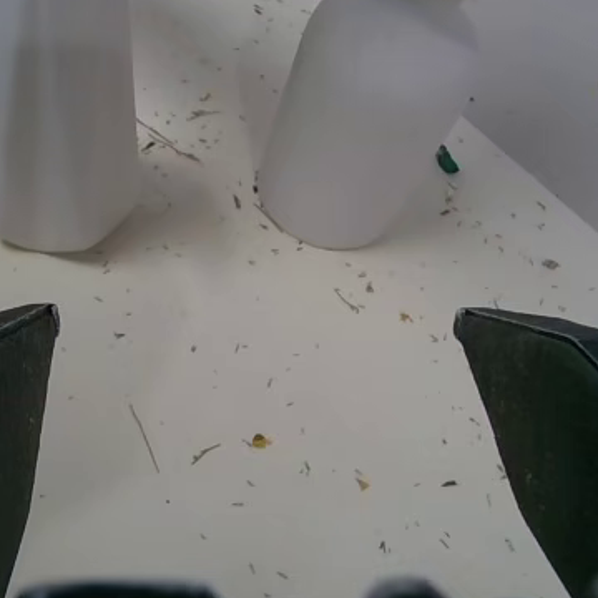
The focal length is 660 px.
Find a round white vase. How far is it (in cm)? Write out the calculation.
Position in the image: (381, 82)
Edges: (296, 57), (455, 121)
Size in the image = √((455 - 296)² + (121 - 57)²) = 171 px
Real size ≈ 7.3 cm
Depth = focal length × real size / size in the image = 660 × 7.3 / 171 = 28.2 cm
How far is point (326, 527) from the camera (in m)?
0.253
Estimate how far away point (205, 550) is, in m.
0.239
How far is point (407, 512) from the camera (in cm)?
26.3
